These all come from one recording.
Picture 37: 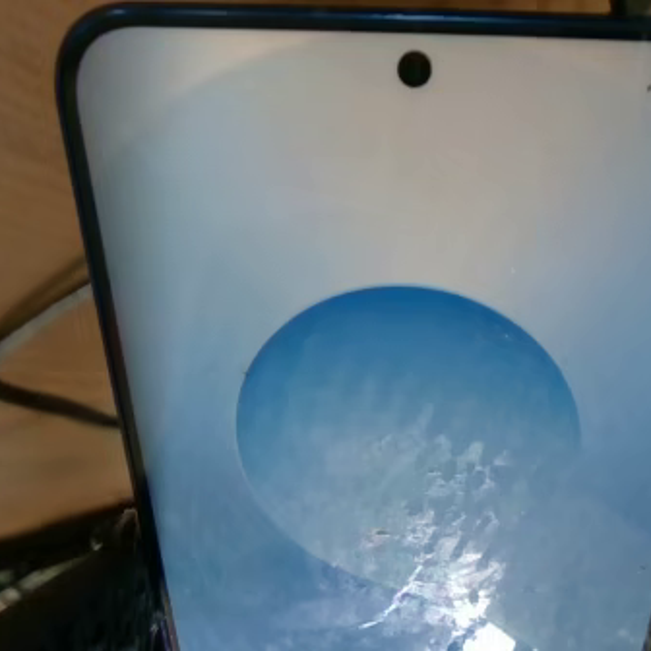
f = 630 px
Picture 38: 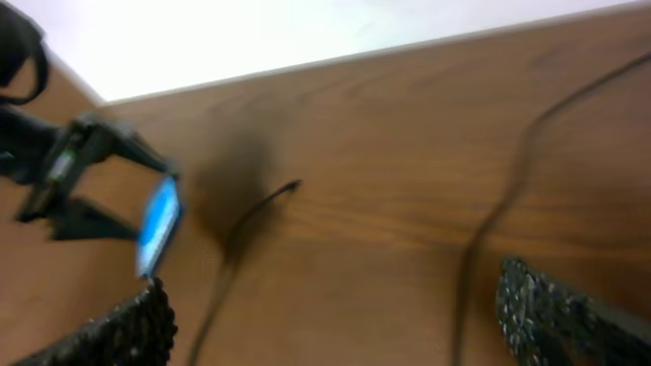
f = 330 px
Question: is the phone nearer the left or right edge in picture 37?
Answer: Right

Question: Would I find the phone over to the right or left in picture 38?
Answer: Left

